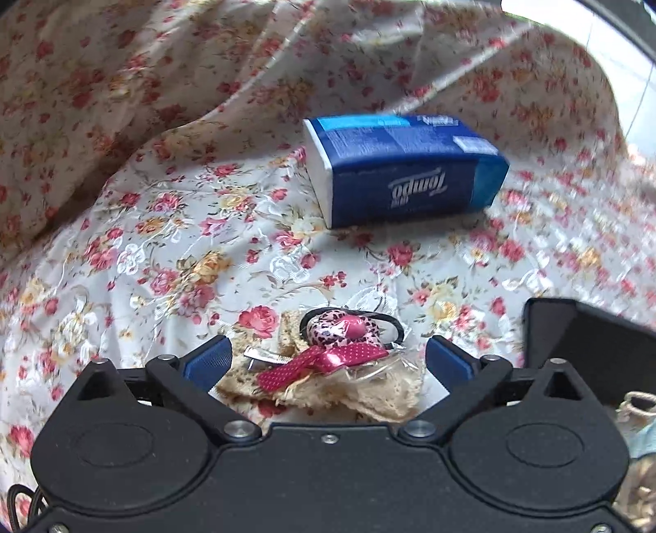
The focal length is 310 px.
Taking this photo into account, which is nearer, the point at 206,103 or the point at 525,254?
the point at 525,254

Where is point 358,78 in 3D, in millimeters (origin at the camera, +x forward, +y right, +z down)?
(300, 32, -214)

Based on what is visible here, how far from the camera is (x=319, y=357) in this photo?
4.98 inches

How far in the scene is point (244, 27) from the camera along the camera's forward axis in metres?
0.261

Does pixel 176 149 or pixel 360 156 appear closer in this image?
pixel 360 156

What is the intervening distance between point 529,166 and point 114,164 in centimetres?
52.5

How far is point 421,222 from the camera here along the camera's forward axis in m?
0.247

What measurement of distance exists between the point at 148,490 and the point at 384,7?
431 millimetres

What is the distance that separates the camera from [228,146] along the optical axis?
0.314m

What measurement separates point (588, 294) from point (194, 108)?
17.77 inches

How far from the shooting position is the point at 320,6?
0.813 feet

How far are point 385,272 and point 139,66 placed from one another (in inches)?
12.49

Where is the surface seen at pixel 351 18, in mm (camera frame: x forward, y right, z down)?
(268, 24, -289)

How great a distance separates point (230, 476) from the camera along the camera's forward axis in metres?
0.046

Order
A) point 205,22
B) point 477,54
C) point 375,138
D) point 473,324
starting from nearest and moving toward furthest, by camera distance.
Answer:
point 473,324 < point 375,138 < point 205,22 < point 477,54

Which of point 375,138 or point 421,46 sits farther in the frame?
point 421,46

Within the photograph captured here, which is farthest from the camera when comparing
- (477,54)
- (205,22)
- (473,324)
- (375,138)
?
(477,54)

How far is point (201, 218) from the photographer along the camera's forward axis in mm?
246

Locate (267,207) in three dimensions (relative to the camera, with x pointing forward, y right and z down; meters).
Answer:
(0.243, -0.052, -0.049)

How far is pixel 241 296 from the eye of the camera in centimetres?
19.6

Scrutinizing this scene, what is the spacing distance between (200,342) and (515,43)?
0.477m

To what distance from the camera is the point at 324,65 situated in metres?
0.292

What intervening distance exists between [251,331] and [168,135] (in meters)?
0.248
